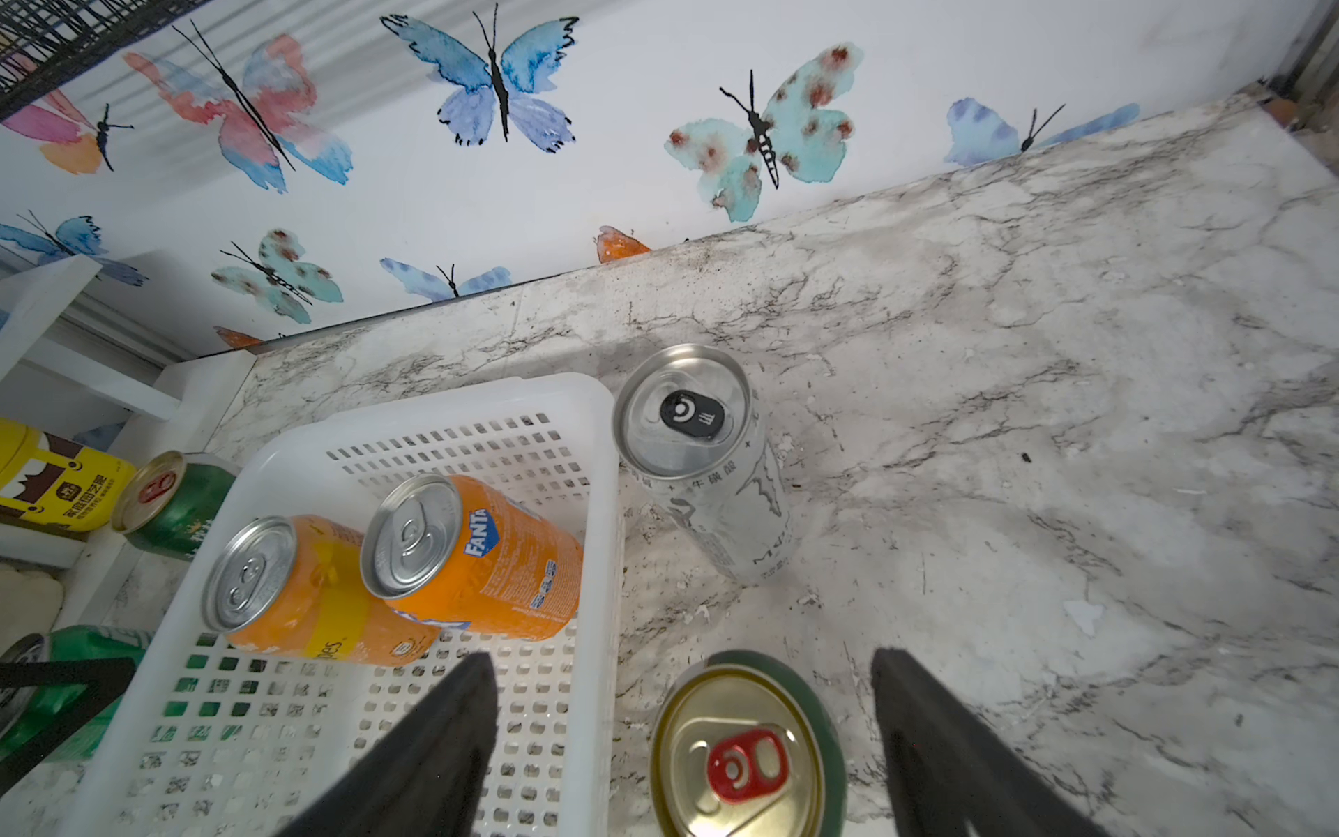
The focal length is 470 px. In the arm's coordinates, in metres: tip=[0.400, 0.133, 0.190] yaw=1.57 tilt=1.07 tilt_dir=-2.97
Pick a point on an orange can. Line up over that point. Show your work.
Orange can: pixel (471, 562)
Spot straight below the gripper: (738, 708)
Gap right in the image ≈ -0.116 m
Gap up in the image ≈ 0.053 m
Image right, in the arm's axes = (cos(yaw), sin(yaw)) = (cos(1.57), sin(1.57)) = (0.001, 1.000)
Image up, in the arm's axes = (-sin(yaw), cos(yaw)) = (-1.000, 0.001)
Move = gap right · image right + gap up · image up = -0.116 · (0.001, 1.000) + 0.053 · (-1.000, 0.001) = (-0.053, -0.116) m
Target = tip + move = (0.400, 0.133) + (-0.053, -0.116) = (0.347, 0.017) m
Distance to move = √((-0.053)² + (-0.116)²) = 0.128 m
Lined up already (within 0.02 m)? 0.128 ≥ 0.02, so no
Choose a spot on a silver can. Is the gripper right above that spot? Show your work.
Silver can: pixel (690, 428)
Spot straight below the gripper: (738, 708)
Gap right in the image ≈ -0.006 m
Gap up in the image ≈ 0.079 m
Image right, in the arm's axes = (cos(yaw), sin(yaw)) = (cos(1.57), sin(1.57)) = (0.001, 1.000)
Image up, in the arm's axes = (-sin(yaw), cos(yaw)) = (-1.000, 0.001)
Move = gap right · image right + gap up · image up = -0.006 · (0.001, 1.000) + 0.079 · (-1.000, 0.001) = (-0.079, -0.006) m
Target = tip + move = (0.400, 0.133) + (-0.079, -0.006) = (0.321, 0.127) m
Distance to move = √((-0.079)² + (-0.006)²) = 0.079 m
Lined up (within 0.02 m)? 0.079 ≥ 0.02, so no
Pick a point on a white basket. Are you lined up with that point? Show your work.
White basket: pixel (234, 734)
Spot straight below the gripper: (738, 708)
Gap right in the image ≈ -0.292 m
Gap up in the image ≈ -0.006 m
Image right, in the arm's axes = (cos(yaw), sin(yaw)) = (cos(1.57), sin(1.57)) = (0.001, 1.000)
Image up, in the arm's axes = (-sin(yaw), cos(yaw)) = (-1.000, 0.001)
Move = gap right · image right + gap up · image up = -0.292 · (0.001, 1.000) + (-0.006) · (-1.000, 0.001) = (0.006, -0.292) m
Target = tip + move = (0.400, 0.133) + (0.006, -0.292) = (0.406, -0.159) m
Distance to move = √(0.006² + (-0.292)²) = 0.292 m
Lined up (within 0.02 m)? 0.292 ≥ 0.02, so no
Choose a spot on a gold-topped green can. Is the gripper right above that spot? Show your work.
Gold-topped green can: pixel (174, 495)
Spot straight below the gripper: (738, 708)
Gap right in the image ≈ -0.351 m
Gap up in the image ≈ 0.111 m
Image right, in the arm's axes = (cos(yaw), sin(yaw)) = (cos(1.57), sin(1.57)) = (0.001, 1.000)
Image up, in the arm's axes = (-sin(yaw), cos(yaw)) = (-1.000, 0.001)
Move = gap right · image right + gap up · image up = -0.351 · (0.001, 1.000) + 0.111 · (-1.000, 0.001) = (-0.111, -0.351) m
Target = tip + move = (0.400, 0.133) + (-0.111, -0.351) = (0.289, -0.218) m
Distance to move = √((-0.111)² + (-0.351)²) = 0.368 m
Lined up (within 0.02 m)? 0.368 ≥ 0.02, so no
